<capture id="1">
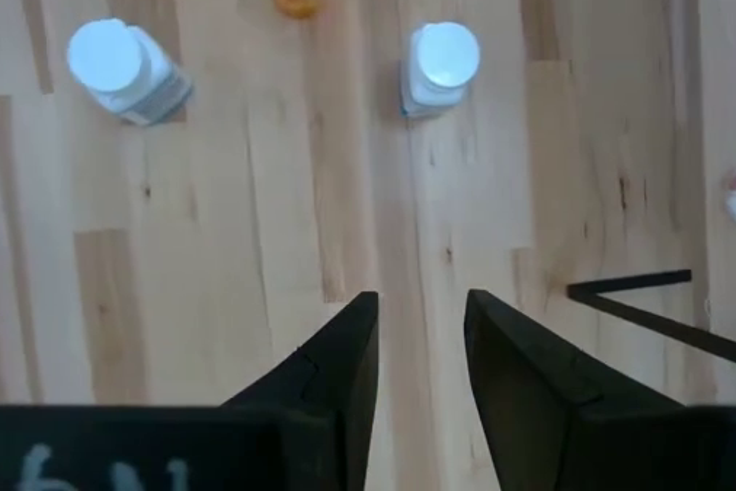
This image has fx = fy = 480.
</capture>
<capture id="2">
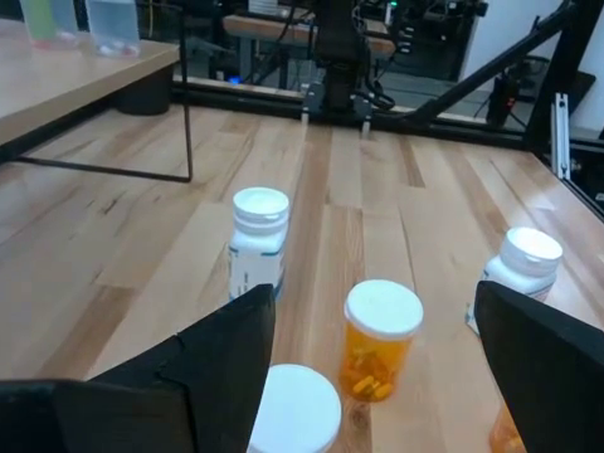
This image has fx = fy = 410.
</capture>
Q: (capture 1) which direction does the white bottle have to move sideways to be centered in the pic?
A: Right
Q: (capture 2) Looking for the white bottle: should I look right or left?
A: Right
